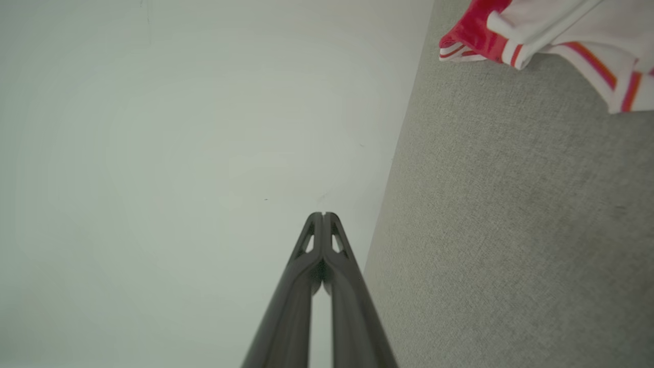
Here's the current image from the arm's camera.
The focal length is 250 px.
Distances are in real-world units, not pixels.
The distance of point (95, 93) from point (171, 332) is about 0.887 metres.
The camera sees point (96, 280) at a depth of 0.845 metres.
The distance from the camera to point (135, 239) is 0.769 metres.
